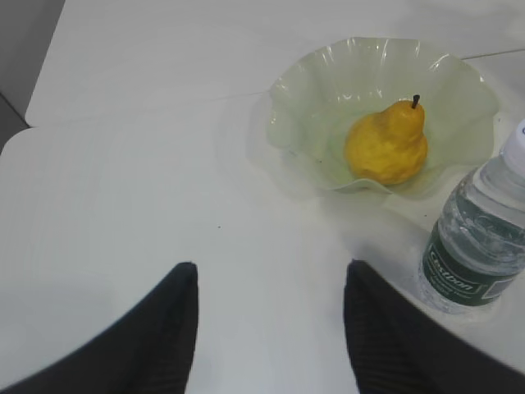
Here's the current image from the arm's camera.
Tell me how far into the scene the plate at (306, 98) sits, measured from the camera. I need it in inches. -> Approx. 17.7 in.
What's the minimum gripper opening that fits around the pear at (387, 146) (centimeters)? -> Approx. 7.0 cm.
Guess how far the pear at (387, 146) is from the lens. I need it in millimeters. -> Approx. 352 mm.
